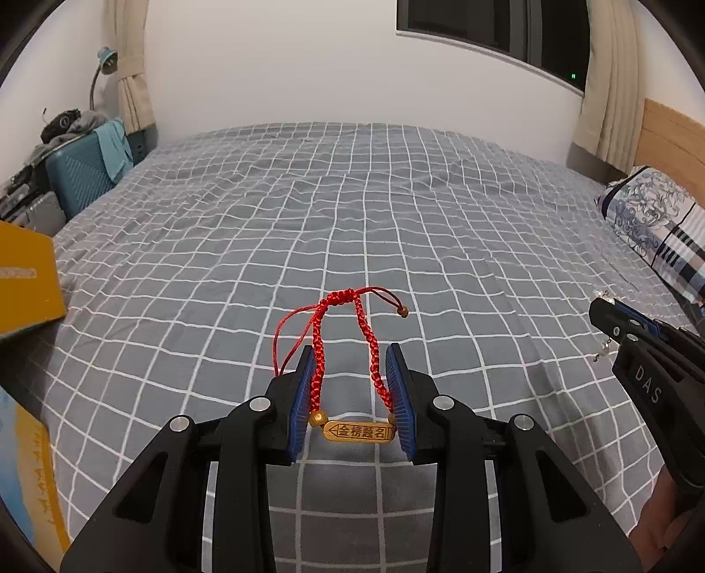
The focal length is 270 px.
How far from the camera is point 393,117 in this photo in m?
0.785

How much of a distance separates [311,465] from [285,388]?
0.101 metres

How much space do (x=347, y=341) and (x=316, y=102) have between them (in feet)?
2.840

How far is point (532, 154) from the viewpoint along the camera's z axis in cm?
80.2

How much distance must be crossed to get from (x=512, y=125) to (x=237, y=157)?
957 mm

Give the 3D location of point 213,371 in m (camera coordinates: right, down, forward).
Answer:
(-0.114, 0.068, 0.197)

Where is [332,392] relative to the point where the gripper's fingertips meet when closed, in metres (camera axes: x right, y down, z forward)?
(-0.014, 0.042, 0.063)

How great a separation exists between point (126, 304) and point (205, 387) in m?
0.184

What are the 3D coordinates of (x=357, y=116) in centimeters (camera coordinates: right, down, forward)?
(2.3, -59.0, 78.9)

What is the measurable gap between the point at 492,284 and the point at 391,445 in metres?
0.249

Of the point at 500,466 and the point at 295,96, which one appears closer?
the point at 500,466

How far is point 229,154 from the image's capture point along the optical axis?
0.653m

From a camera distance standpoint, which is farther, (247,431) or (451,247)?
(451,247)

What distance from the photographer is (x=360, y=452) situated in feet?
0.510

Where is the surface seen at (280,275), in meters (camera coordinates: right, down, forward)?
(-0.082, -0.017, 0.311)

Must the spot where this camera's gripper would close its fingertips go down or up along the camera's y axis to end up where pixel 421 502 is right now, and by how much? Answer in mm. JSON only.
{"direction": "down", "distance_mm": 100}

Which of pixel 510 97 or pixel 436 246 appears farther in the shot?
pixel 510 97

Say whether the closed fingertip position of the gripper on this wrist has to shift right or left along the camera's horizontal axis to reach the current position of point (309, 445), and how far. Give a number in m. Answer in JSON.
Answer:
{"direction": "left", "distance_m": 0.027}

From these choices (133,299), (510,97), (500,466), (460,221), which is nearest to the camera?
(500,466)

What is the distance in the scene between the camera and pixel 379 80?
702 mm

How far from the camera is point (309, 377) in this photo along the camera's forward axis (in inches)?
4.12

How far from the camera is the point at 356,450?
0.156 metres

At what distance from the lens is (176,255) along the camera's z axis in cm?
34.0

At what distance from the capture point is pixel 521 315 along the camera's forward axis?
272 mm

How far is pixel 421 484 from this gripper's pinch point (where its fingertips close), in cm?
10.3

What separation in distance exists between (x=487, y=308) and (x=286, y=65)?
94.4cm

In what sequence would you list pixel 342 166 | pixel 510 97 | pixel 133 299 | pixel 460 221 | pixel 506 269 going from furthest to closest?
1. pixel 510 97
2. pixel 342 166
3. pixel 460 221
4. pixel 506 269
5. pixel 133 299
